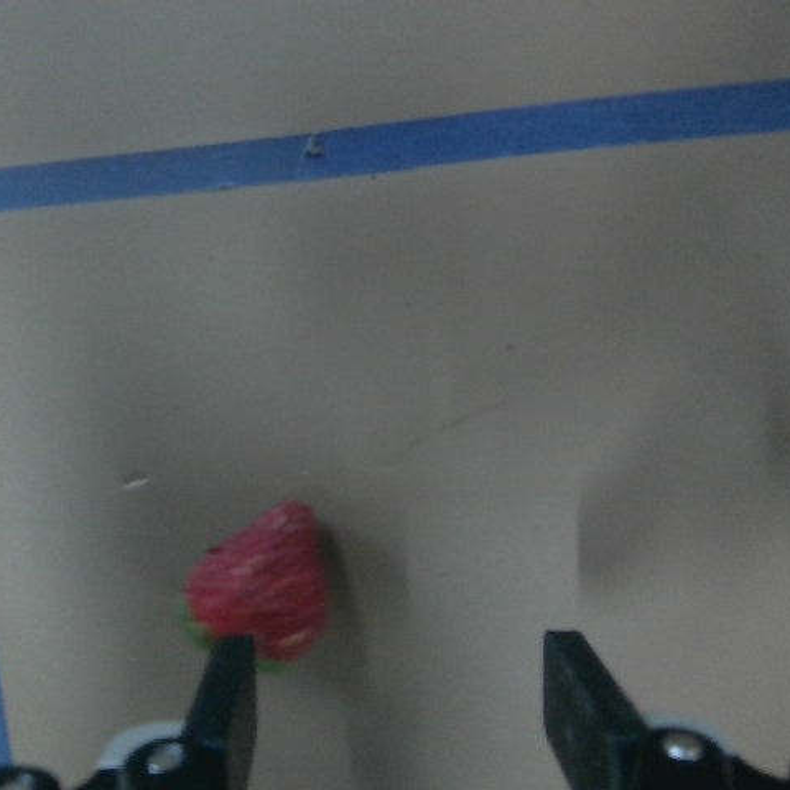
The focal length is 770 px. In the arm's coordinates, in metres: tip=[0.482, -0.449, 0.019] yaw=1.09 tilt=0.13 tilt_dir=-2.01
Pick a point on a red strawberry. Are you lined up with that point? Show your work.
Red strawberry: at (259, 585)
Going straight down, the gripper lands at: (404, 626)
Offset right in the image ≈ -0.032 m
Offset up in the image ≈ 0.015 m
Image right, in the arm's axes = (cos(yaw), sin(yaw)) = (cos(1.09), sin(1.09)) = (0.462, 0.887)
Image up, in the arm's axes = (-sin(yaw), cos(yaw)) = (-0.887, 0.462)
Move = offset right * image right + offset up * image up = -0.032 * (0.462, 0.887) + 0.015 * (-0.887, 0.462) = (-0.028, -0.021) m
New position = tip + move = (0.482, -0.449) + (-0.028, -0.021) = (0.454, -0.470) m
Length of the move = sqrt((-0.028)^2 + (-0.021)^2) = 0.035 m
Lined up (within 0.02 m)? 0.035 >= 0.02, so no
